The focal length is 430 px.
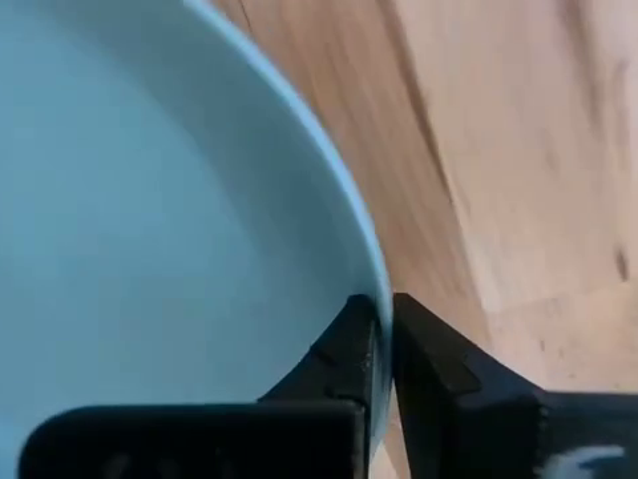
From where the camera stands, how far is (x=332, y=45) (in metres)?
0.10

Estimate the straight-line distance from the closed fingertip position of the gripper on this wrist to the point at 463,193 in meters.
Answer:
0.04

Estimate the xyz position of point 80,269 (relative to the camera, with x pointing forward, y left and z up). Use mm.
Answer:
(129, 70, -9)

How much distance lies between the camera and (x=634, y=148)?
0.10m

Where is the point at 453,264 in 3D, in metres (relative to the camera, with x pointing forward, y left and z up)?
(0.119, -0.038, -0.007)

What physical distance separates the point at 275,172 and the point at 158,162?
0.103 feet

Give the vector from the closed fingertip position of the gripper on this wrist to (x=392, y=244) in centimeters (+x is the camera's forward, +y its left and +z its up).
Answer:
(1.1, -0.5, 1.8)

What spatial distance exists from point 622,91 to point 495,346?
7.6 centimetres

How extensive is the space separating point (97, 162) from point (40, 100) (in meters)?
0.02

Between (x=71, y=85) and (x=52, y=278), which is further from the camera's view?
(x=52, y=278)

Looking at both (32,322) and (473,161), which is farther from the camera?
(32,322)

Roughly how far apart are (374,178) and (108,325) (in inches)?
3.63

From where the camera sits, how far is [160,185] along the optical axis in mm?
116

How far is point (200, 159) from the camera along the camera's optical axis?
11.3cm

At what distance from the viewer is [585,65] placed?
95mm

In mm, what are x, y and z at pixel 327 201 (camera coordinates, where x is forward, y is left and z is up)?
(107, -2, 9)

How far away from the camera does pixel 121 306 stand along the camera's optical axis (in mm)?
132

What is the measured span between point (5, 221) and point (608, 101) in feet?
0.53

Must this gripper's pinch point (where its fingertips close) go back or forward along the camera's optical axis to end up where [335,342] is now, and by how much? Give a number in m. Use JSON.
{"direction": "back", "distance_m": 0.031}

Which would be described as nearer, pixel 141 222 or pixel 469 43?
pixel 469 43

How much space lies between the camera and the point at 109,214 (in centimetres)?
12.1

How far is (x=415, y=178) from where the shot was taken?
0.366 ft

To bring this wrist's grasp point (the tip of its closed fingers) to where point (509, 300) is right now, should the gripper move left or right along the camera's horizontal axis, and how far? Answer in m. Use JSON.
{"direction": "right", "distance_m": 0.039}

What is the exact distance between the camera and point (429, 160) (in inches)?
4.30

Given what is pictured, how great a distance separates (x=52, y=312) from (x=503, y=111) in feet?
0.46
